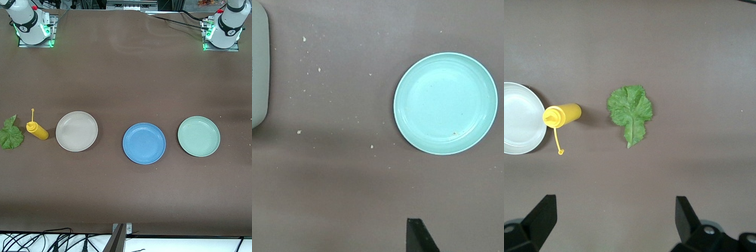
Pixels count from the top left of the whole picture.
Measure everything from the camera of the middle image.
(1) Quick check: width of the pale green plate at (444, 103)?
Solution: Roughly 19.9 cm.
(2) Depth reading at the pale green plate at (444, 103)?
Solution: Roughly 56.7 cm.
